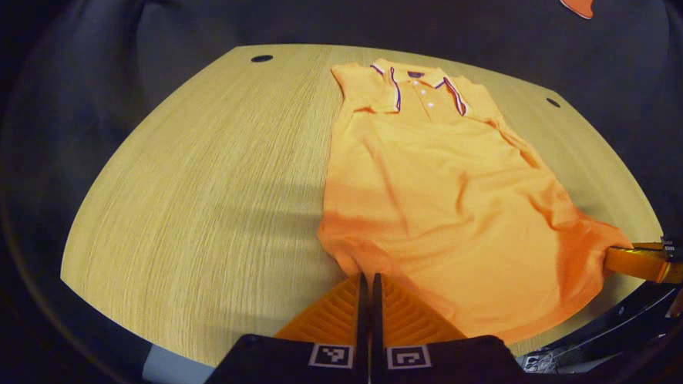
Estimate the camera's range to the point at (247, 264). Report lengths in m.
Around 0.204 m.

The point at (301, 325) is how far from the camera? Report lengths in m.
Around 0.094 m.

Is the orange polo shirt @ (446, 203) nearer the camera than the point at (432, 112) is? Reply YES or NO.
YES.

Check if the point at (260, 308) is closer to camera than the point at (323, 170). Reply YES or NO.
YES.

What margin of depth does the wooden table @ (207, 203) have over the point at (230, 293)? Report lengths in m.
Around 0.060 m.

